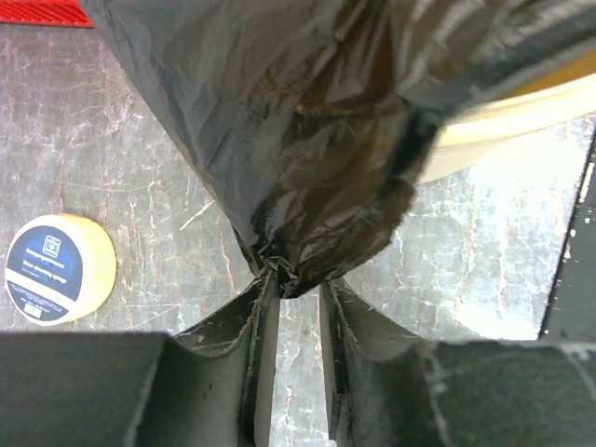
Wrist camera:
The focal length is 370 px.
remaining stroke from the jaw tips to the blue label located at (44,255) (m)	0.126
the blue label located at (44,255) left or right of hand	left
